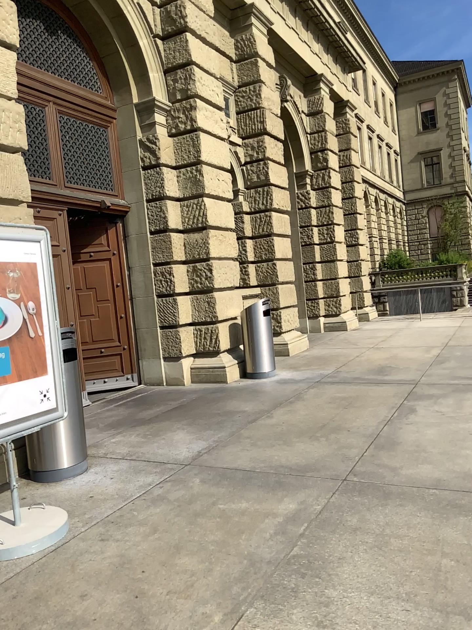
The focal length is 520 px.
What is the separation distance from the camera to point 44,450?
171 inches

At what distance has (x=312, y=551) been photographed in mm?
2912

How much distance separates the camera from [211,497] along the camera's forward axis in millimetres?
3725

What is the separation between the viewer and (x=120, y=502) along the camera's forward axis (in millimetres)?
3795

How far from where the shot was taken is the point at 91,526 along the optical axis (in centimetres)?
344

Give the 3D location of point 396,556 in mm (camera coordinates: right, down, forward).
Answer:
(859, 1323, 2799)

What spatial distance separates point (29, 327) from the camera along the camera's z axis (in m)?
3.58

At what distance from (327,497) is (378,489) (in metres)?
0.37

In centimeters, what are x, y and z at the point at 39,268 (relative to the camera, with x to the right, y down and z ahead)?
(-134, -27, 358)

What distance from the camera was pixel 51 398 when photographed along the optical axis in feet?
12.2

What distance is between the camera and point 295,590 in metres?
2.55

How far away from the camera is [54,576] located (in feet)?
9.41

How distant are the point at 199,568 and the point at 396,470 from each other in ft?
5.77

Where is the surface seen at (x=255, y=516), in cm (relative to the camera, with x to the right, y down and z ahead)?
(13, 134, 337)
